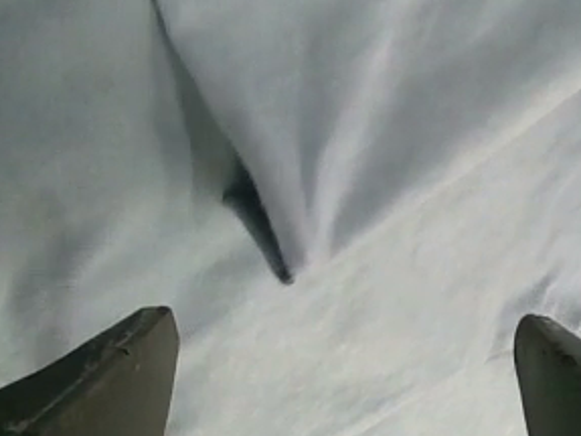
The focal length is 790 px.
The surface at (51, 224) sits 7 inches from the camera.
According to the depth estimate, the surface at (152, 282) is 8 inches from the camera.
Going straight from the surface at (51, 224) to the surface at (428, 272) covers 6 inches.
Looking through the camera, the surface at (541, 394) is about 5 inches away.
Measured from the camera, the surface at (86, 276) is 7 inches away.
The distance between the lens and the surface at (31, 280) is 7 inches.
